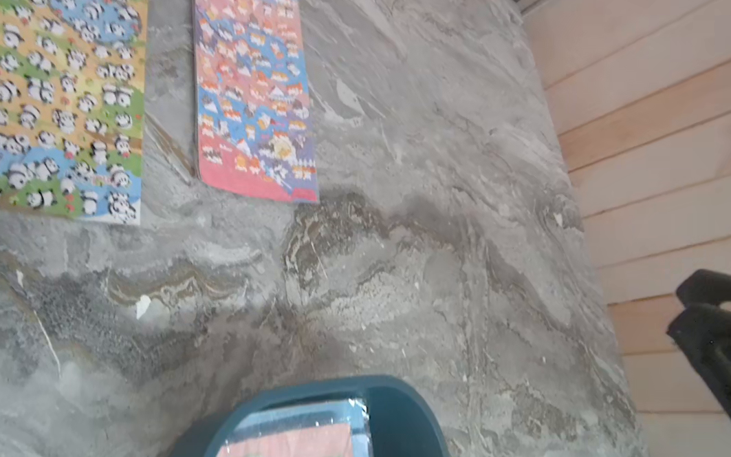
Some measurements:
How far is the surface at (650, 383) from me, looking through this camera? Measure in inches. Answer: 27.4 in
Where along the depth axis is the surface at (331, 62), counting from the camera? Measure in inches. Answer: 15.9 in
Guess how far the surface at (296, 438) is from the lens. Measure in inches. Answer: 9.5 in
How far apart are the surface at (650, 383) and the surface at (645, 10) in real space, point to point? Measure in inches. Answer: 17.8 in
I want to know how far the surface at (321, 395) is from the camera. Measure in inches. Answer: 9.7 in
Work out how far the surface at (645, 10) is from the camera's viewpoint. Measure in inches. Answer: 27.5 in
